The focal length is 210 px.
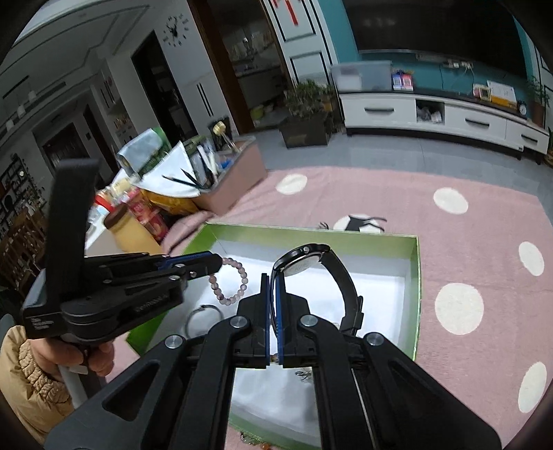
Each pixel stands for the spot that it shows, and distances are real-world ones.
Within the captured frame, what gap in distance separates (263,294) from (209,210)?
0.383 meters

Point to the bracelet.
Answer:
[230, 280]

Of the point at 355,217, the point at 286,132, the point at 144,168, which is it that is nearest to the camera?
the point at 355,217

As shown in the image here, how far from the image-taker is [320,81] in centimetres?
160.6

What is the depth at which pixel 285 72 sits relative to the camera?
5.522ft

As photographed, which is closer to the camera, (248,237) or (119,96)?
(248,237)

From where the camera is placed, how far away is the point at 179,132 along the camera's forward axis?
3.534 meters

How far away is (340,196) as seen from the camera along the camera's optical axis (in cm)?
37.3

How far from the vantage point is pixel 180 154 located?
0.477m

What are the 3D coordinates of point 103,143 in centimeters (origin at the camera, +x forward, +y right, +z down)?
(340.7, -387.6, -183.8)

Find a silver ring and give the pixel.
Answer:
(202,317)

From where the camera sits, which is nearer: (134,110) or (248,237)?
(248,237)

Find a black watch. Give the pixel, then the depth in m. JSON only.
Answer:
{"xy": [311, 260], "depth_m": 0.131}

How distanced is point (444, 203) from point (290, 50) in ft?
6.547

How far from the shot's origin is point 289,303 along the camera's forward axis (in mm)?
98

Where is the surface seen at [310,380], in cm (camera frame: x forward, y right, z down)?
(17.0, 3.7, 15.6)

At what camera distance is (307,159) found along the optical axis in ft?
5.006

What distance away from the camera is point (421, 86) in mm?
1172

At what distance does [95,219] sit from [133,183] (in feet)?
0.608

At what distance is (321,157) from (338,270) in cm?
147.4

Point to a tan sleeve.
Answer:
(31, 374)
